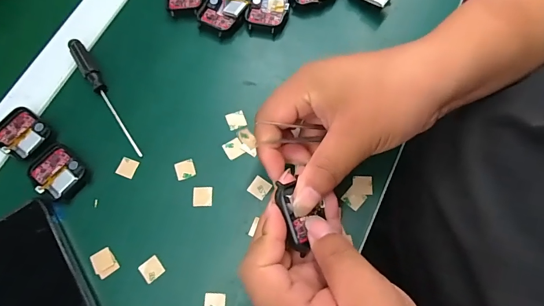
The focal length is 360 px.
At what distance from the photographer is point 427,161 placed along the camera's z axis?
0.912 ft

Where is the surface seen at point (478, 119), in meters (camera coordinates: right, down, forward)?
(0.147, -0.024, 0.258)

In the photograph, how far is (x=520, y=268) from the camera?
0.21m

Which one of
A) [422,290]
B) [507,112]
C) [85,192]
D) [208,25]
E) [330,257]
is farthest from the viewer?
[208,25]

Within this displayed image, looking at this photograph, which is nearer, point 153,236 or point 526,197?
point 526,197

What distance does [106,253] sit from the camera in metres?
0.28

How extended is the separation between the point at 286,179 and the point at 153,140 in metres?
0.13

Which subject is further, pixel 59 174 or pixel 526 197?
pixel 59 174

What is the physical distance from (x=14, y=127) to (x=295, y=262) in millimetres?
264

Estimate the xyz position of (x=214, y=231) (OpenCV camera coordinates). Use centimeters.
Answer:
(-4.5, 6.1, 28.3)

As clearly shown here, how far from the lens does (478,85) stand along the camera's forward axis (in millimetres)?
241

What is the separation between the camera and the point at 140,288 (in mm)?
271

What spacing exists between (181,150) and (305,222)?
13.0cm

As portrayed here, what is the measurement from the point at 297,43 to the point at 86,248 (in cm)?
25.1

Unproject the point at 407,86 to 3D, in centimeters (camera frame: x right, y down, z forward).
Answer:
(8.3, -4.1, 22.2)

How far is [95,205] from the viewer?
29.3 cm

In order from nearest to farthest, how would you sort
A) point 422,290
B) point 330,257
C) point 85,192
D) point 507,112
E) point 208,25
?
point 330,257, point 507,112, point 422,290, point 85,192, point 208,25

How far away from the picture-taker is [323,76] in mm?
237

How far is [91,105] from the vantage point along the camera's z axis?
0.32m

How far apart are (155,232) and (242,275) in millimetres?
109

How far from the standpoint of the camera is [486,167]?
9.49 inches

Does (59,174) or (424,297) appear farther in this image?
(59,174)

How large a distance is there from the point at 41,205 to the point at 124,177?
0.213 feet
